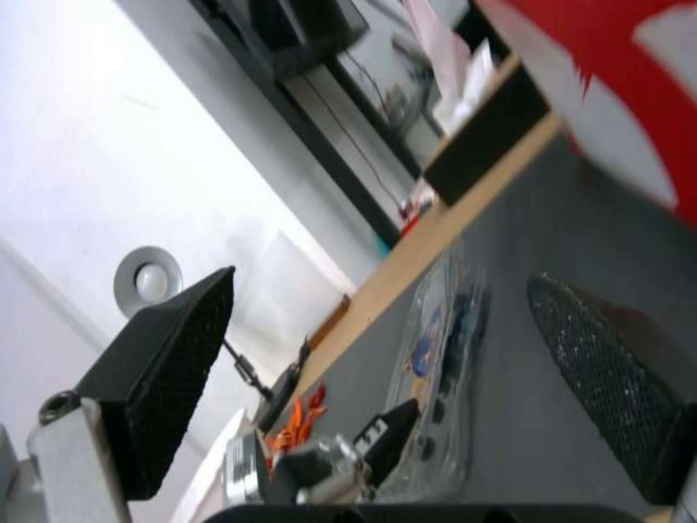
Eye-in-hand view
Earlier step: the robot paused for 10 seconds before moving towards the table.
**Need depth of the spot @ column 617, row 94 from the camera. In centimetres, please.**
The depth is 17.2 cm.

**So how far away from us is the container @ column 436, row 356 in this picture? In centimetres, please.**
Approximately 35.9 cm.

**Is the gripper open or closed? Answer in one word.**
Open

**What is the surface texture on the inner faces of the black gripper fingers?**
a fine bumpy grid

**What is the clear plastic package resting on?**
the dark grey tabletop

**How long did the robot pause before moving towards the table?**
10 seconds

